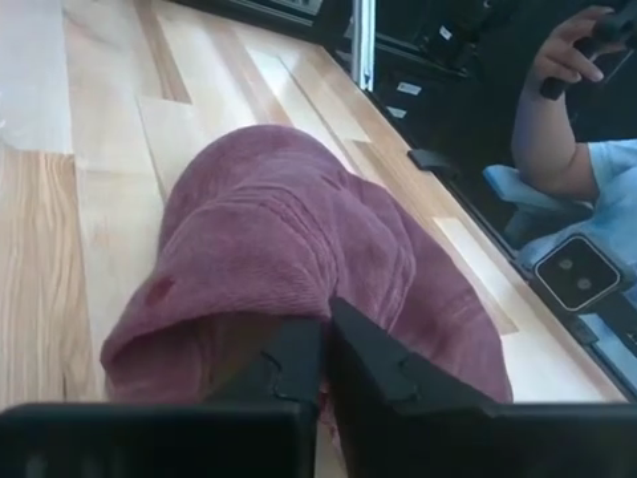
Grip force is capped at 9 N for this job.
Could you estimate how far the spot seen at column 282, row 226 is from the camera? Give it in inches. Number only. -> 4.3
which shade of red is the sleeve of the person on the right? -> Blue
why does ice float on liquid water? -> Ice floats because it is less dense than liquid water.
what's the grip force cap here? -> The grip force is capped at 9 N.
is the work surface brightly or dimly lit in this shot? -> Brightly
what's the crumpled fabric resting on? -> The crumpled fabric is resting on a wooden tabletop.
